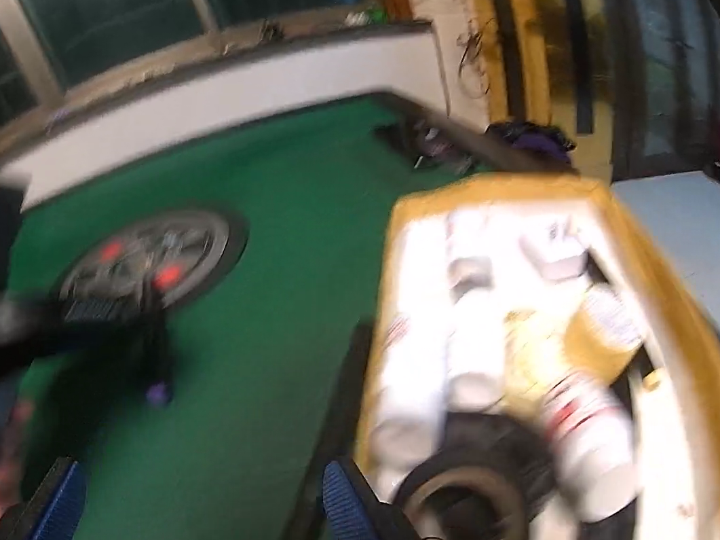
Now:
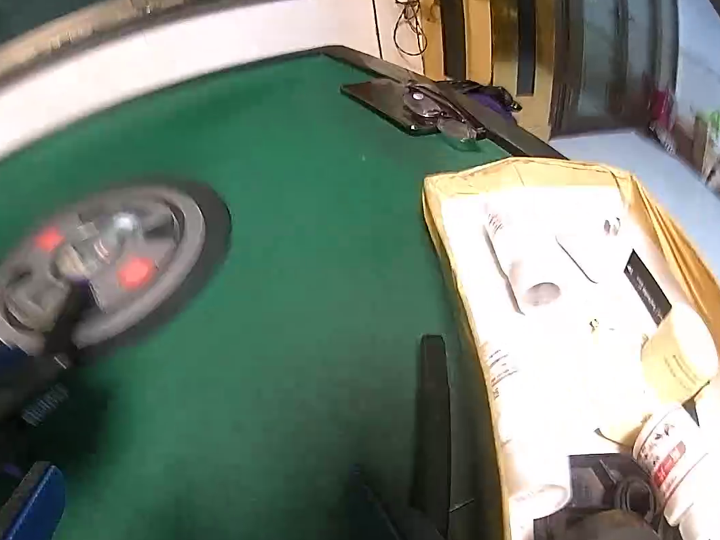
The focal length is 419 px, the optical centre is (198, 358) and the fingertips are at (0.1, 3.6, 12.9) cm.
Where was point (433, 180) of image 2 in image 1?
[405, 198]
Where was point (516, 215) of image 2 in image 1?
[474, 224]
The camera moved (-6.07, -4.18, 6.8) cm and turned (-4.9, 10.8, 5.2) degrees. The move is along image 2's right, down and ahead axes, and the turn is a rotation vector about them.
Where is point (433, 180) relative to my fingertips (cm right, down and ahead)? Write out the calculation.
Match in image 1: (405, 198)
Lens distortion: too large to triangulate
Depth ~ 22.8 cm
Right of the camera ~ 15.6 cm
Down from the camera ~ -11.8 cm
From the fingertips = (right, down, depth) - fingertips = (15.6, -11.8, 22.8) - (0.1, 3.6, 12.9) = (15.5, -15.4, 9.9) cm
Between the fingers? no
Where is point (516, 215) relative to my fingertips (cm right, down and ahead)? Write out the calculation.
Match in image 1: (474, 224)
Lens distortion: too large to triangulate
Depth ~ 19.4 cm
Right of the camera ~ 19.8 cm
Down from the camera ~ -8.9 cm
From the fingertips = (right, down, depth) - fingertips = (19.8, -8.9, 19.4) - (0.1, 3.6, 12.9) = (19.7, -12.5, 6.5) cm
Between the fingers? no
